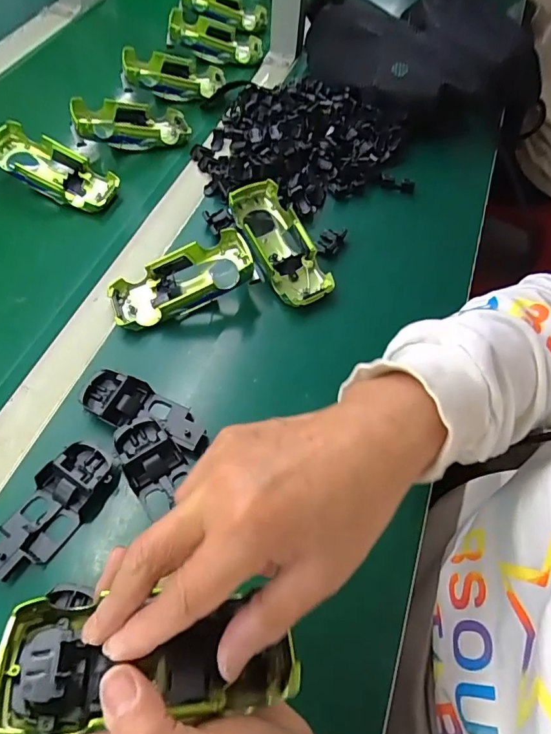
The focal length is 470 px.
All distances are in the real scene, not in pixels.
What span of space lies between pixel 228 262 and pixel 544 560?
333 millimetres

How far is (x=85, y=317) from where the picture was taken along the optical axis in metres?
0.429

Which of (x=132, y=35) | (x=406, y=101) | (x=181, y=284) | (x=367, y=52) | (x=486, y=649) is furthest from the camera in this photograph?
(x=132, y=35)

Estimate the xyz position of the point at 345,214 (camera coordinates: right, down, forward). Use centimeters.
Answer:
(7.6, -16.6, 52.0)

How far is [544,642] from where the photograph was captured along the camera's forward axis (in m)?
0.222

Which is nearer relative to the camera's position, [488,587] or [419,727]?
[488,587]

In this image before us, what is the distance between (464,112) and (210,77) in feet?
1.135

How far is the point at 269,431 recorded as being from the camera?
230 mm

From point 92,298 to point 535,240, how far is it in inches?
49.95

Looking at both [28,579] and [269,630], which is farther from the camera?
[28,579]

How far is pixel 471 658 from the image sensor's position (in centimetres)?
28.7

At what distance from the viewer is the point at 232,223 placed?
489mm

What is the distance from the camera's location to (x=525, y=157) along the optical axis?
2.947 ft

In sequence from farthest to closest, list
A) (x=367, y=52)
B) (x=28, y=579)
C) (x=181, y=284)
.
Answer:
(x=367, y=52) > (x=181, y=284) > (x=28, y=579)

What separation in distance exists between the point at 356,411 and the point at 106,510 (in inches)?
8.41

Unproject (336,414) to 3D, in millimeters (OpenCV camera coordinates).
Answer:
(30, 24, 235)

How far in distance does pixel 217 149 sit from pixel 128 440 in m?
0.376

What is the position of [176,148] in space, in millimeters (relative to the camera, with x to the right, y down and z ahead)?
(-122, -267, 579)

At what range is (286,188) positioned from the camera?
51.0 centimetres

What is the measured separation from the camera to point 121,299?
43.7 centimetres

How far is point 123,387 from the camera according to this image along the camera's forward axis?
0.380 m

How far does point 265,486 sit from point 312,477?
0.069 feet
